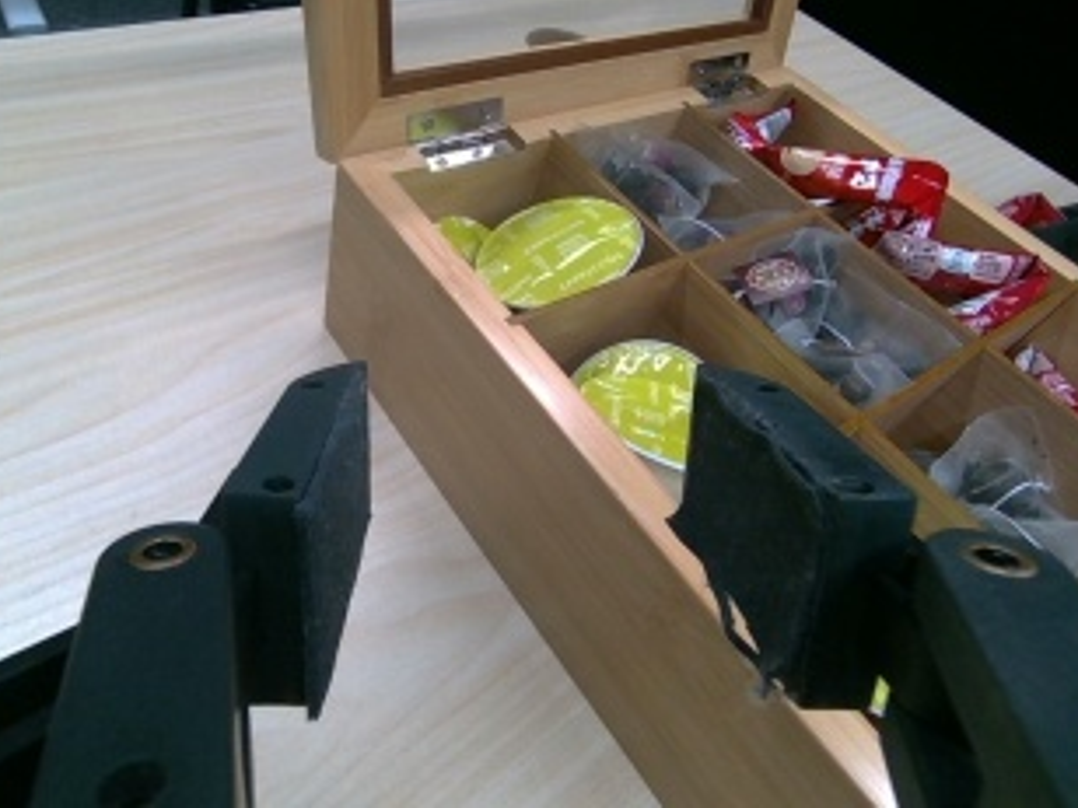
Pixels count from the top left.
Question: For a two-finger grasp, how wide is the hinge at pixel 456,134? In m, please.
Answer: 0.020

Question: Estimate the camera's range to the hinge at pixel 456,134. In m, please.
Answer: 0.256

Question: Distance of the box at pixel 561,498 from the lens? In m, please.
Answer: 0.194

